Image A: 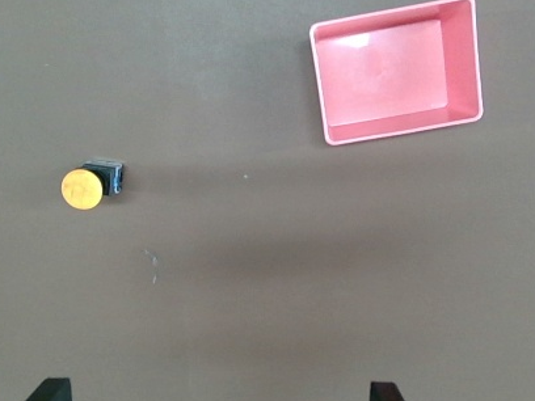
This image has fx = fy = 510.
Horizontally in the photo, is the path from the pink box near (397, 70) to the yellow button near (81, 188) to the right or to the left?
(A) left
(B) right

(A) left

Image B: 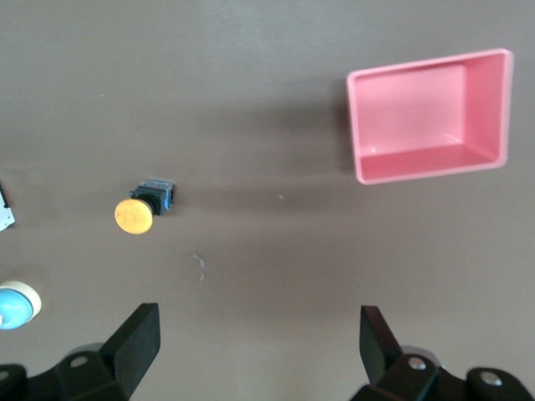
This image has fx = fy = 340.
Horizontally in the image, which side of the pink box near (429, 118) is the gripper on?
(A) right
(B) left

(B) left

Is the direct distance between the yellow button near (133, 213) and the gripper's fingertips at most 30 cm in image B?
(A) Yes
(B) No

(A) Yes

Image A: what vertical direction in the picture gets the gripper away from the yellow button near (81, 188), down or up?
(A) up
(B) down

(B) down

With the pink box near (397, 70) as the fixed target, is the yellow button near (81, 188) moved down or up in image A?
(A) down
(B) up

(B) up

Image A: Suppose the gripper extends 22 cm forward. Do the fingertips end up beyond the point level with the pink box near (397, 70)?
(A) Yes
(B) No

(B) No

